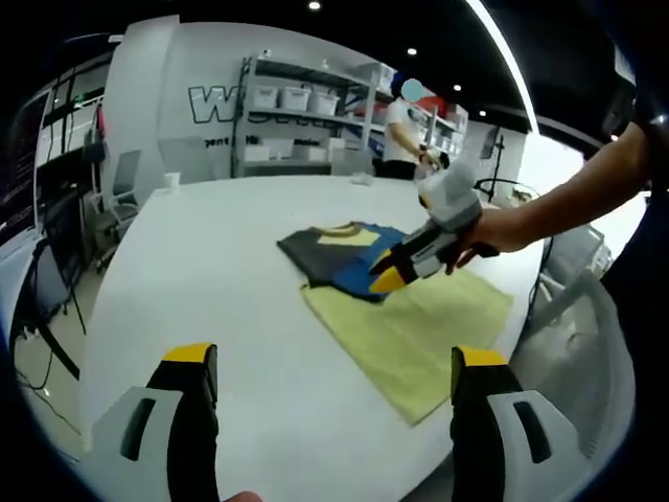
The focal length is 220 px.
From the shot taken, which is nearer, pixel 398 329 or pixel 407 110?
pixel 398 329

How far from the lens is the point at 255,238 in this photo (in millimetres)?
448

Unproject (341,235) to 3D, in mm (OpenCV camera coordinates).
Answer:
(6, -34, 507)

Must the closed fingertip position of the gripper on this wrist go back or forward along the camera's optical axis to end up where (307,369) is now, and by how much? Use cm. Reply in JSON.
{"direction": "forward", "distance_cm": 8.4}

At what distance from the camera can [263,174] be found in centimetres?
250.6

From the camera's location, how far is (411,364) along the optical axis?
22.5 cm

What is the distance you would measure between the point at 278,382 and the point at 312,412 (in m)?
0.046

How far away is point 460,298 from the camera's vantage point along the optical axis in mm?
352

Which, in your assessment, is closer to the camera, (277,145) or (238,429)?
(238,429)

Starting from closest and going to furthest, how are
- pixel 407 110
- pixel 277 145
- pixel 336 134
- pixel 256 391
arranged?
pixel 256 391 → pixel 407 110 → pixel 277 145 → pixel 336 134

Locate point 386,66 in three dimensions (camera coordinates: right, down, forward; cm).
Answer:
(67.0, -258.9, 227.7)

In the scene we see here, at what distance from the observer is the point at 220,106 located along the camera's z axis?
6.162ft

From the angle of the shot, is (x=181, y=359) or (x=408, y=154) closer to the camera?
(x=181, y=359)

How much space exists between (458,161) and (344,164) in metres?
2.222

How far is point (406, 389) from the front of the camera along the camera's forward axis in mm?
195

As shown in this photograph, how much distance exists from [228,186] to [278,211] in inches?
15.85

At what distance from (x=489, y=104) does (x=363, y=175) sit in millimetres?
5289

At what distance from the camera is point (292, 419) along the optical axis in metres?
0.154

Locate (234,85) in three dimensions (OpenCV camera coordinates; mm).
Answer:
(-1207, -1919, 1838)

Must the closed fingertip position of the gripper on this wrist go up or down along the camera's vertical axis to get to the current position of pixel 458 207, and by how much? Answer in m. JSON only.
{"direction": "up", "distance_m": 0.102}

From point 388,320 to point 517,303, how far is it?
0.317 metres

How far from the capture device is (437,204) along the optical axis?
9.75 inches

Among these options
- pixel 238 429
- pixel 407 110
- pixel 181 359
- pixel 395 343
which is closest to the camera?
pixel 181 359

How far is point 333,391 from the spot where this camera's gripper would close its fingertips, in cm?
11.0

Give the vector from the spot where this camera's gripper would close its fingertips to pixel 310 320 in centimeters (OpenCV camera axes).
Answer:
(-3.3, 3.9, 15.0)

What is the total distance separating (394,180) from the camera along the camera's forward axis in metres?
1.552

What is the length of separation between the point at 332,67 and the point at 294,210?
9.941 ft
